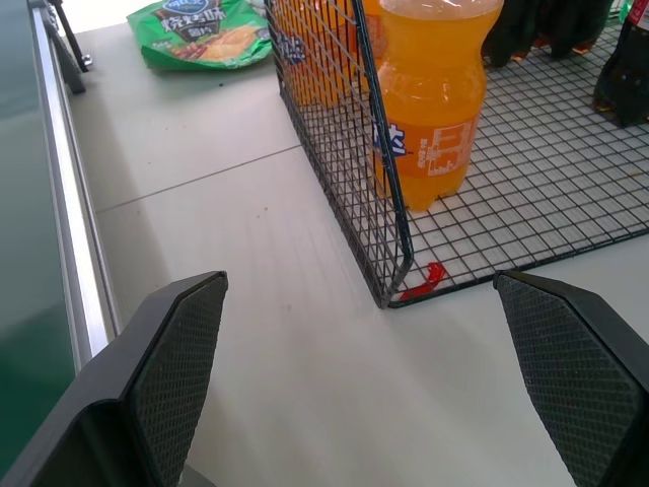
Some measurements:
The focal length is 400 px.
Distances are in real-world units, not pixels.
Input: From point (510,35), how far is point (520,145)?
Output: 11.6 cm
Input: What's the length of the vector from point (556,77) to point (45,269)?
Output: 41.8 cm
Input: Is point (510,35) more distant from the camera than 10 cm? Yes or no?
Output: yes
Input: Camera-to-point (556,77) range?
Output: 36.4 cm
